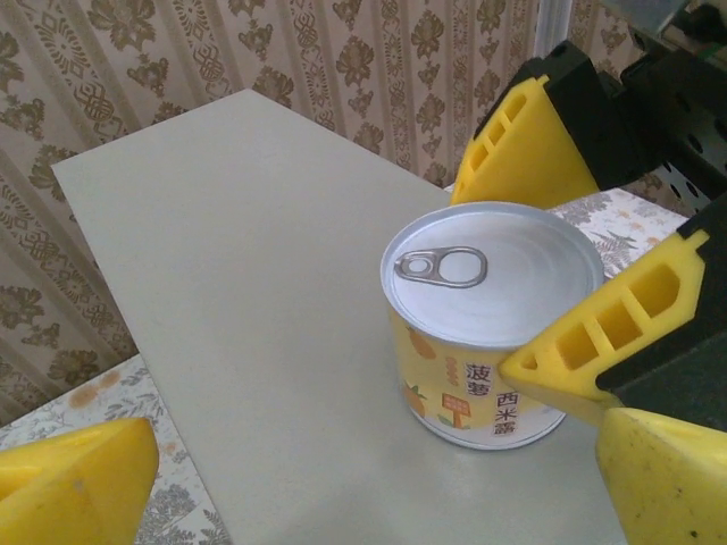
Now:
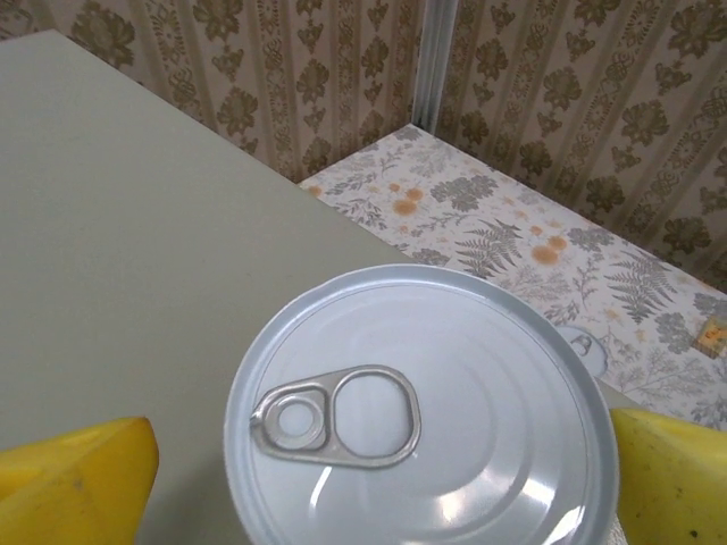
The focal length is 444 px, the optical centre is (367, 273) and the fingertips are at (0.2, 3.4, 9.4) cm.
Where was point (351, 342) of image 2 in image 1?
[453, 237]
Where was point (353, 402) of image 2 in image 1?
[451, 262]
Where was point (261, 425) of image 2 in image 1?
[399, 266]
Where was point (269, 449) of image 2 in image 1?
[403, 275]
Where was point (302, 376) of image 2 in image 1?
[424, 248]
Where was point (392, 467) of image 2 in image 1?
[470, 287]
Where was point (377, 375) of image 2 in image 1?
[466, 252]
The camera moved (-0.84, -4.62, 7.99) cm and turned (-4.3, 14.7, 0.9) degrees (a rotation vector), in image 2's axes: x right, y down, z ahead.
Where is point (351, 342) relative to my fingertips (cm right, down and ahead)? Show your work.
Same point in image 1: (453, 237)
Lens distortion: small
Without the rotation = (453, 237) rotated by (4.3, -14.7, -0.9) degrees = (337, 203)
Shift in y = 203 − 342 = -139 px
Pixels from centre = 203 − 273 = -70 px
Depth = (focal length × move down − pixels from centre × move ahead) ÷ shift = (444 × (-4.62) − (-70) × 7.99) ÷ (-139) = (-2051.28 − (-559.3)) ÷ (-139) = -1491.98 ÷ (-139) = 10.7 cm
Right of the camera = (x − centre x) × depth ÷ focal length = (351 − 367) × 10.7 ÷ 444 = -0.4 cm
Down from the camera = (y − centre y) × depth ÷ focal length = (342 − 273) × 10.7 ÷ 444 = 1.7 cm
From the fingertips = (right, down, depth) − fingertips = (-0.4, 1.7, 10.7) − (0.2, 3.4, 9.4) = (-0.6, -1.7, 1.3) cm
Between the fingers? no
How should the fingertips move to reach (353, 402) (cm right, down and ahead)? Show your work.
Same point in image 1: (451, 262)
Lens distortion: small
Without the rotation = (451, 262) rotated by (4.3, -14.7, -0.9) degrees = (336, 228)
Shift in y = 228 − 402 = -174 px
Pixels from centre = 228 − 273 = -45 px
Depth = (focal length × move down − pixels from centre × move ahead) ÷ shift = (444 × (-4.62) − (-45) × 7.99) ÷ (-174) = (-2051.28 − (-359.55)) ÷ (-174) = -1691.73 ÷ (-174) = 9.7 cm
Right of the camera = (x − centre x) × depth ÷ focal length = (353 − 367) × 9.7 ÷ 444 = -0.3 cm
Down from the camera = (y − centre y) × depth ÷ focal length = (402 − 273) × 9.7 ÷ 444 = 2.8 cm
From the fingertips = (right, down, depth) − fingertips = (-0.3, 2.8, 9.7) − (0.2, 3.4, 9.4) = (-0.5, -0.6, 0.3) cm
Between the fingers? maybe
